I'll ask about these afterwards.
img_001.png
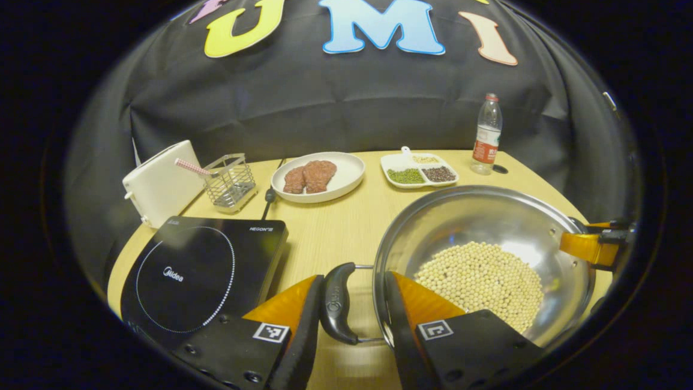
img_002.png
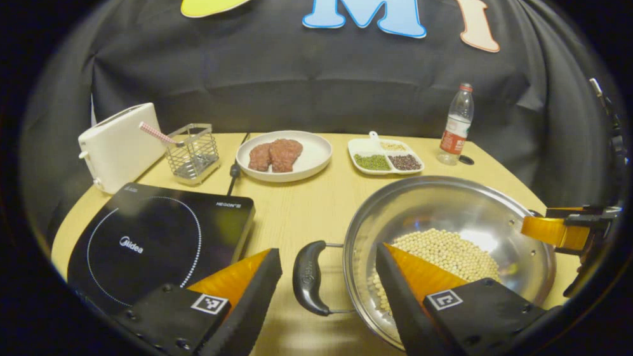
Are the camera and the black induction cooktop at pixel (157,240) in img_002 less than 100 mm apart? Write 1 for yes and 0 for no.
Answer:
0
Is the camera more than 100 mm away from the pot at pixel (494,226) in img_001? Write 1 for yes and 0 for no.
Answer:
1
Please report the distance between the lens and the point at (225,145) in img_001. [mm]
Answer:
Close to 558 mm.
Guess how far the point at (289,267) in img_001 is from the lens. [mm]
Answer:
248 mm.
